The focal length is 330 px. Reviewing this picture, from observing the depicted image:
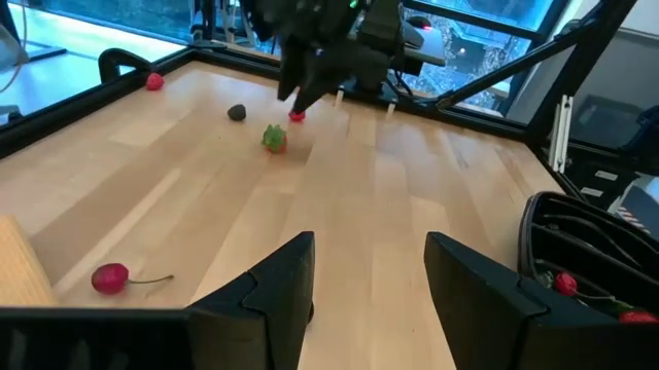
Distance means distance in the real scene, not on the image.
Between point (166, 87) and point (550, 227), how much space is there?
595mm

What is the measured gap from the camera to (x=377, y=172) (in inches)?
18.51

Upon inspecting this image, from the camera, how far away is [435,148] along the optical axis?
22.74 inches

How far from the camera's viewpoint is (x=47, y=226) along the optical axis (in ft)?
0.907

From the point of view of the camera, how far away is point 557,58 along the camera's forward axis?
25.26 inches

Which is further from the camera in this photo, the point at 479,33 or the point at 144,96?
the point at 479,33

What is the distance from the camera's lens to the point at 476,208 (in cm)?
44.8

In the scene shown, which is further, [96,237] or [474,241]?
[474,241]

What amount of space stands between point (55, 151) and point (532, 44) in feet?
12.517

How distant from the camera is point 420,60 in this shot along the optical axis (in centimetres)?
86.3

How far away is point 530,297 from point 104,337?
68 mm

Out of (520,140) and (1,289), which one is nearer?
(1,289)

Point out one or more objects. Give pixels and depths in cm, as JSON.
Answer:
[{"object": "cherry", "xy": [111, 276], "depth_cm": 23.4}]

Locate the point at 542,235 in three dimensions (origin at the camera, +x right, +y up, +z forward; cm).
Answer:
(23.2, -5.3, 36.7)

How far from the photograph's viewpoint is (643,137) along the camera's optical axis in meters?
0.657

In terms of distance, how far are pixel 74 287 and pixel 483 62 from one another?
3.834m

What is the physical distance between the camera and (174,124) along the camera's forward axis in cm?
45.6

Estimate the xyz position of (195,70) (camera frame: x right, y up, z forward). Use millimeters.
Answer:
(-263, 226, 634)
